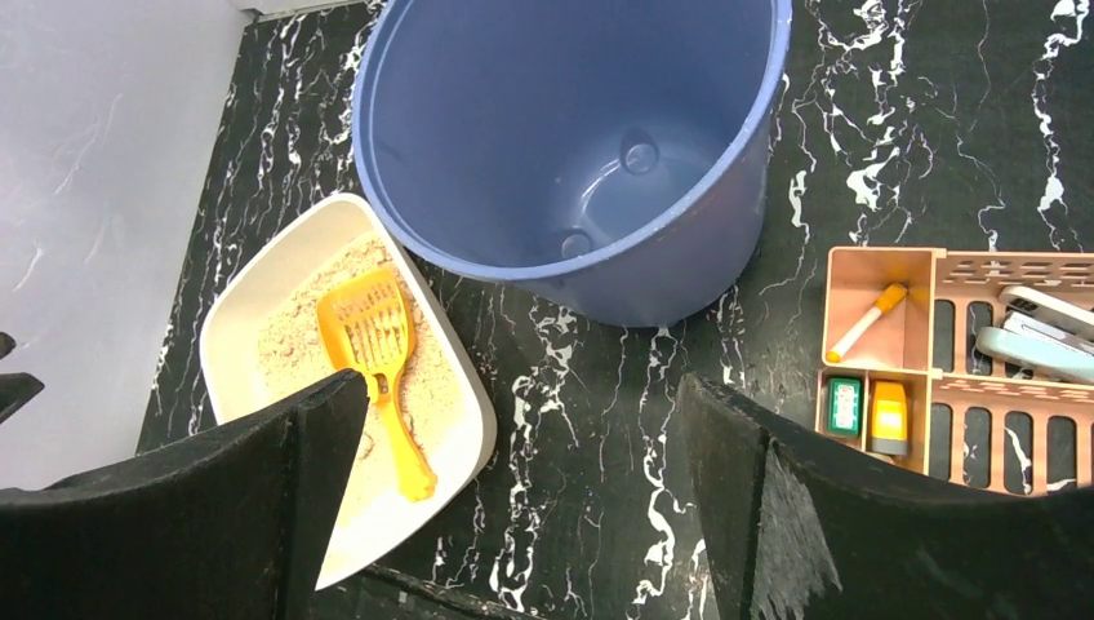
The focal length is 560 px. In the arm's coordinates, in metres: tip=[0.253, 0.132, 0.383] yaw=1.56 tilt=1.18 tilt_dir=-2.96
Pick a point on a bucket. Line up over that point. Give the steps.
Bucket: pixel (560, 119)
Spot straight below the gripper: (713, 437)
Error right in the image ≈ -0.097 m
Error up in the image ≈ 0.278 m
Image right, in the arm's axes = (cos(yaw), sin(yaw)) = (cos(1.56), sin(1.56)) = (0.011, 1.000)
Image up, in the arm's axes = (-sin(yaw), cos(yaw)) = (-1.000, 0.011)
Move = error right · image right + error up · image up = -0.097 · (0.011, 1.000) + 0.278 · (-1.000, 0.011) = (-0.279, -0.094) m
New position = tip + move = (0.253, 0.132) + (-0.279, -0.094) = (-0.026, 0.038) m
Distance to move = √((-0.279)² + (-0.094)²) = 0.294 m
Lined up before moving (within 0.02 m)? 0.294 ≥ 0.02, so no
